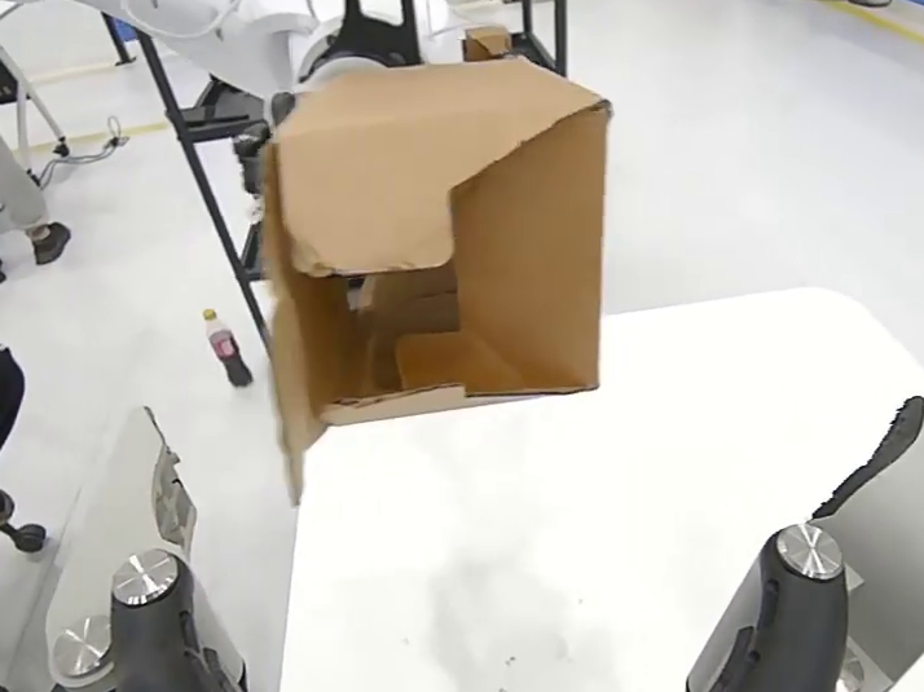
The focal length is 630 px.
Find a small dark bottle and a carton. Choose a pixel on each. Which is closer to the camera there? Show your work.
Small dark bottle: pixel (231, 352), depth ≈ 166.4 cm
Carton: pixel (502, 216), depth ≈ 16.5 cm
Comparison: 16.5 < 166.4
Closer: carton
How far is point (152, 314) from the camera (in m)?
2.033
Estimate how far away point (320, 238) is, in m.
0.147
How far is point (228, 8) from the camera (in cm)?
35.5
